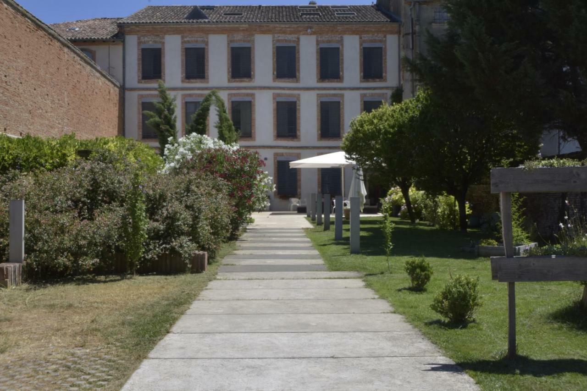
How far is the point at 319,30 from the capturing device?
3681 cm

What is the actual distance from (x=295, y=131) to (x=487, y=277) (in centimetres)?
2892

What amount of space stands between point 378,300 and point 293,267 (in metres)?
3.47

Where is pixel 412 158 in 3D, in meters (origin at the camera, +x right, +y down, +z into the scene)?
(3.11, -0.95, 17.58)

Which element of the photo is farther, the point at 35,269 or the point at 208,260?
the point at 208,260

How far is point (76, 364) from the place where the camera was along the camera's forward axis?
4.78 m

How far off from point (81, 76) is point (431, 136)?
48.6 feet

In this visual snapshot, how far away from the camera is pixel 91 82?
2767 centimetres

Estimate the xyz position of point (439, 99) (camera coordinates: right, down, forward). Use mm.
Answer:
(3455, -2285, 16047)

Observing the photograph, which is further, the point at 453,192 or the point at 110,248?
the point at 453,192

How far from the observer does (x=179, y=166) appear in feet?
54.8

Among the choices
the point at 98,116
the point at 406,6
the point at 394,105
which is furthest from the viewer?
the point at 406,6

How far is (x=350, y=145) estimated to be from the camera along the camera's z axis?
2259 cm

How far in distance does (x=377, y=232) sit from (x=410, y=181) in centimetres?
408

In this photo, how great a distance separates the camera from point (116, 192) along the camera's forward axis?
34.4ft

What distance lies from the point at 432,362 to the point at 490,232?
481 inches

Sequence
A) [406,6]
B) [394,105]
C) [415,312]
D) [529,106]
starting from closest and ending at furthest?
[415,312], [529,106], [394,105], [406,6]

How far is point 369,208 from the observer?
33.8 m

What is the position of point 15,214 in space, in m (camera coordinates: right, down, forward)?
(-3.58, 0.24, 8.73)

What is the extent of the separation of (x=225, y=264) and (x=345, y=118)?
2711cm

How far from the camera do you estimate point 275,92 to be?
37.2 m

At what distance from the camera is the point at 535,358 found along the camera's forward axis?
4.80 m
